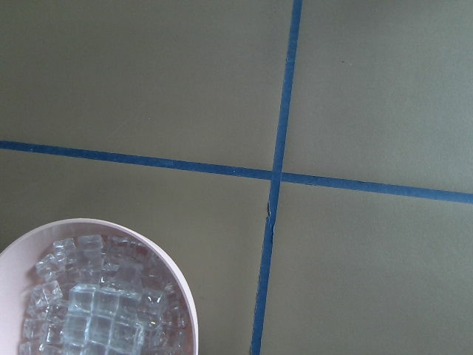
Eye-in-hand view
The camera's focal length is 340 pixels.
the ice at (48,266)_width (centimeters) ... 2
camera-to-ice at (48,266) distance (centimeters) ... 33
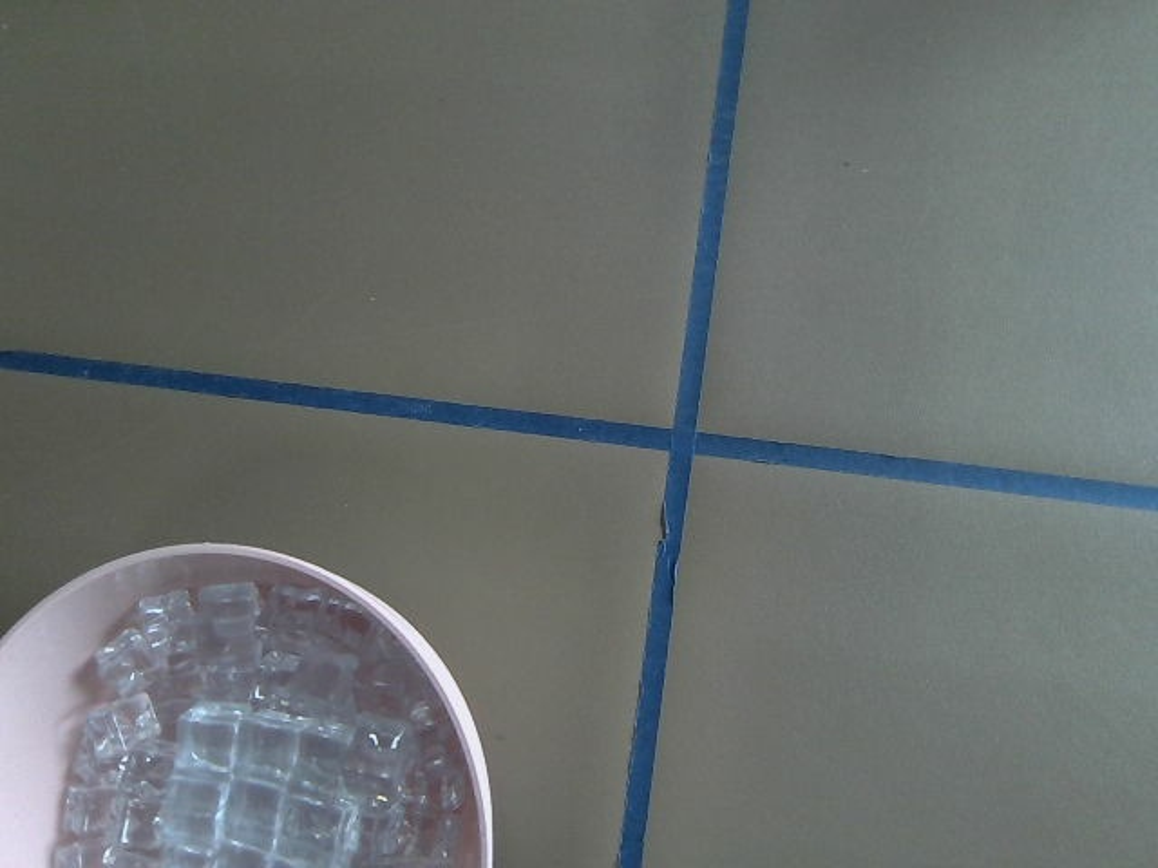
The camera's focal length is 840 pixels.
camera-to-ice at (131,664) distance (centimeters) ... 34
